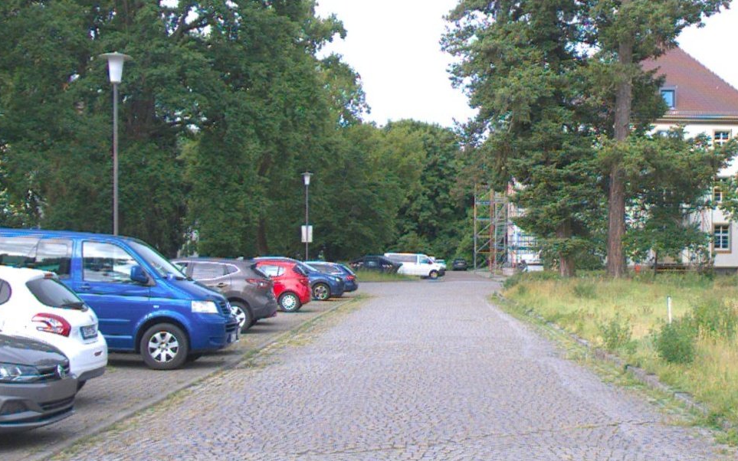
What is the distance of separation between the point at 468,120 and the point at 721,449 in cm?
5472

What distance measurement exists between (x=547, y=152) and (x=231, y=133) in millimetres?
17126

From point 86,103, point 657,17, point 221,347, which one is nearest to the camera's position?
point 221,347

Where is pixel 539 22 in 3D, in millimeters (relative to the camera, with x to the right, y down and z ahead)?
(8112, -9440, 58599)

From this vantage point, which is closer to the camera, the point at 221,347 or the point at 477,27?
the point at 221,347

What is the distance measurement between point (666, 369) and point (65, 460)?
8.29 m

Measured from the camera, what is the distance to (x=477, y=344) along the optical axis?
2297 cm

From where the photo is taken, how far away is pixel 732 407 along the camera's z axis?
39.4 feet

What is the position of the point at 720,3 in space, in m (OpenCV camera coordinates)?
(16.03, -9.94, 55.43)

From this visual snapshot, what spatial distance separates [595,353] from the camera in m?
21.3

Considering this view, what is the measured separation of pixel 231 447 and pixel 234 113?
57.2 m

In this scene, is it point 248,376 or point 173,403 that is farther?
point 248,376

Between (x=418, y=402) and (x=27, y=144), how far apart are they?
45805mm

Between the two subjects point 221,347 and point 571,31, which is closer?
point 221,347

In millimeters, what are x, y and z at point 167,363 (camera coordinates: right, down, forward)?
(-2975, 1891, 18800)

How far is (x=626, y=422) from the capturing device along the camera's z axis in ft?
39.2

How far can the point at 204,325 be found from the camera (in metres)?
18.8

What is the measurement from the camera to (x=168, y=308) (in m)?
18.8

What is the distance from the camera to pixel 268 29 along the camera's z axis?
69105 millimetres

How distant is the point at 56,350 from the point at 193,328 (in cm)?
674

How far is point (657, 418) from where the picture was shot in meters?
12.2

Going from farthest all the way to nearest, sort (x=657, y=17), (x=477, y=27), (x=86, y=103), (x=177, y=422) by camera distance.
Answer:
1. (x=86, y=103)
2. (x=477, y=27)
3. (x=657, y=17)
4. (x=177, y=422)

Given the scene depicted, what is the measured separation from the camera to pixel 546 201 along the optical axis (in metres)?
59.6
